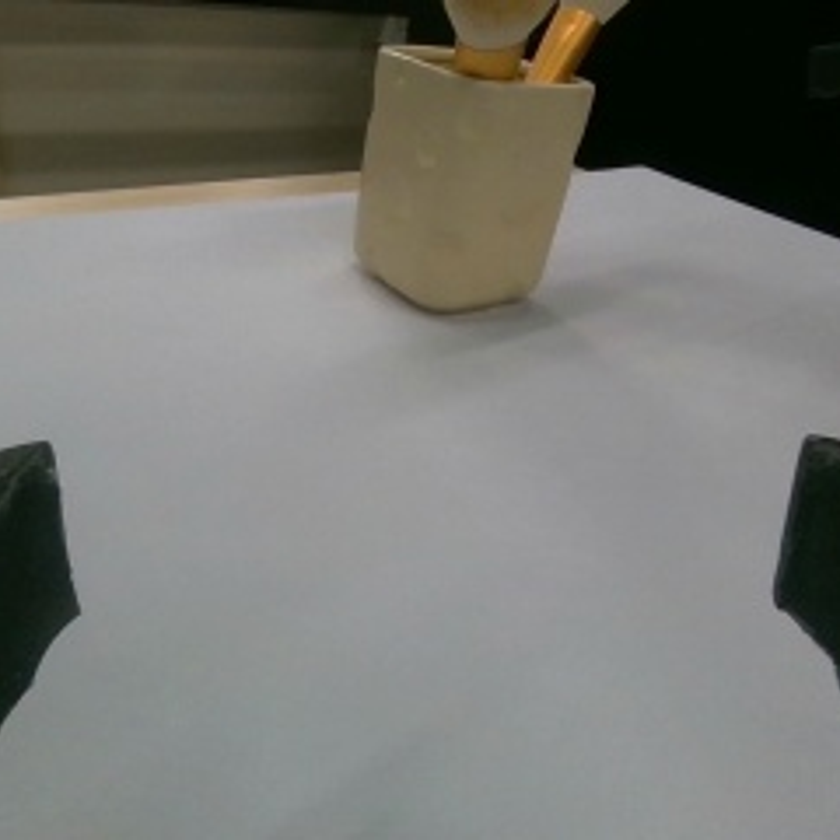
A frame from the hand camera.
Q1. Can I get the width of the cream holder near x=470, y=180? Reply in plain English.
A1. Measured across, the cream holder near x=470, y=180 comes to 100 millimeters.

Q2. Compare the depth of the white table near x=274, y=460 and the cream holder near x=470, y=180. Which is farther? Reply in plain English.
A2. Of the white table near x=274, y=460 and the cream holder near x=470, y=180, the more remote from the camera is the cream holder.

